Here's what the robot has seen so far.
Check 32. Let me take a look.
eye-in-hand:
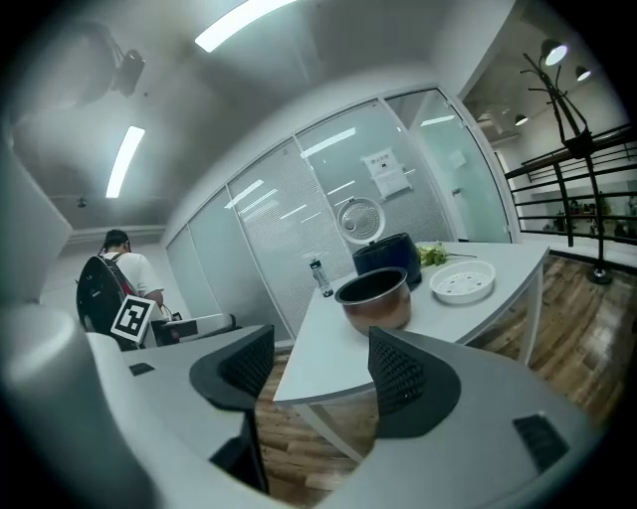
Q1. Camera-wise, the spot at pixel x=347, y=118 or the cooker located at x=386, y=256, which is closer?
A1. The closer one is the cooker located at x=386, y=256.

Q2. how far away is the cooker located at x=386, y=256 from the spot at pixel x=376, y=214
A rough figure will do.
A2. Straight line: 35 cm.

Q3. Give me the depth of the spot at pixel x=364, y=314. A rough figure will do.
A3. That's 37 cm.

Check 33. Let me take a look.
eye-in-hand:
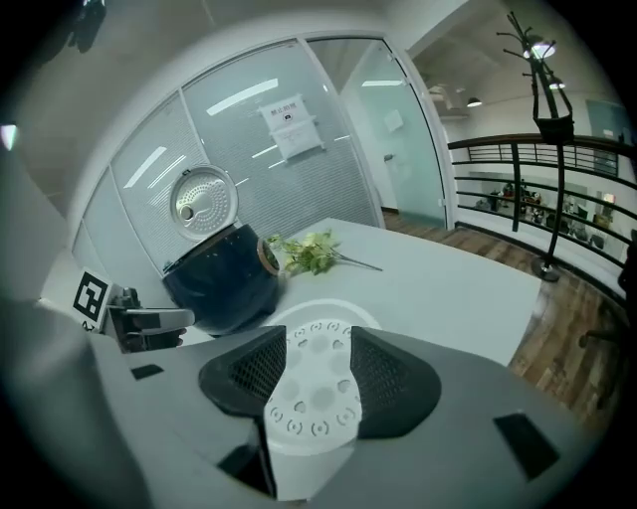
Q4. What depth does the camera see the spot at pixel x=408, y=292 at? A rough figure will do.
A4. Depth: 24 cm.

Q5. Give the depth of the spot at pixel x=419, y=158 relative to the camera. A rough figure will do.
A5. It's 135 cm away.

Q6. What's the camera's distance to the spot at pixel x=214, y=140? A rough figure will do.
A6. 86 cm, roughly.

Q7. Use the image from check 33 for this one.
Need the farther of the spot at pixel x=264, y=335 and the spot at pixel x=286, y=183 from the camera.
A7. The spot at pixel x=286, y=183, I'd say.

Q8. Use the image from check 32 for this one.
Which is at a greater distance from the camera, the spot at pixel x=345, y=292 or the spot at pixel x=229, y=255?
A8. I'd go with the spot at pixel x=229, y=255.

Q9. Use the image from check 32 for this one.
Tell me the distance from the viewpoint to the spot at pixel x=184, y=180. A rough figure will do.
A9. It's 197 cm away.

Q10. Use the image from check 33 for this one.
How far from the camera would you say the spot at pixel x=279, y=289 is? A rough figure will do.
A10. Roughly 44 cm from the viewpoint.

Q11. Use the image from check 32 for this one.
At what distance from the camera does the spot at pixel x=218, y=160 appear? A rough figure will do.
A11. Its depth is about 178 cm.

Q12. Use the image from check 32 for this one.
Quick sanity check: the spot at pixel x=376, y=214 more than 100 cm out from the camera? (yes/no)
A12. no

